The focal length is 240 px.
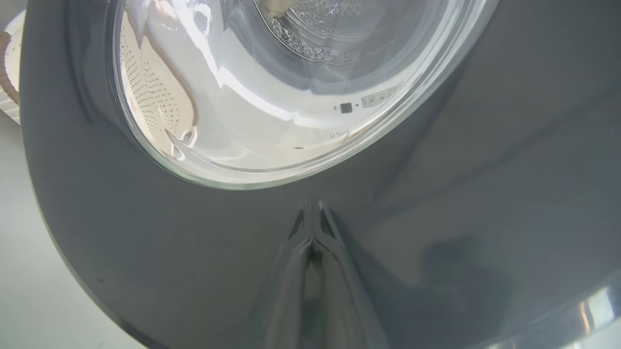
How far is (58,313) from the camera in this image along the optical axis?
0.348 meters

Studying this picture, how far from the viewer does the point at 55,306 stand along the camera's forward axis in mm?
349

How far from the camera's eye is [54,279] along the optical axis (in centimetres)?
35.3
